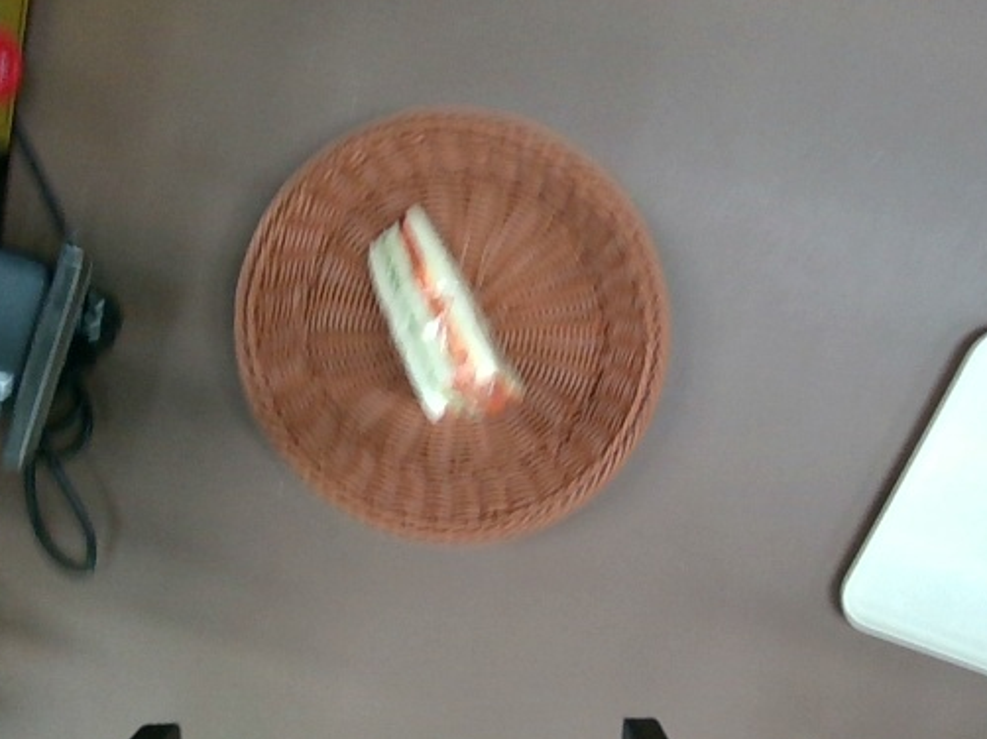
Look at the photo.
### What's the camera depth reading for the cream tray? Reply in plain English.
Estimated at 61.3 centimeters.

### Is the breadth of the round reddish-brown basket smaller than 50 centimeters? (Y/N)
Y.

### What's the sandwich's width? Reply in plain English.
Around 5.6 centimeters, I'd say.

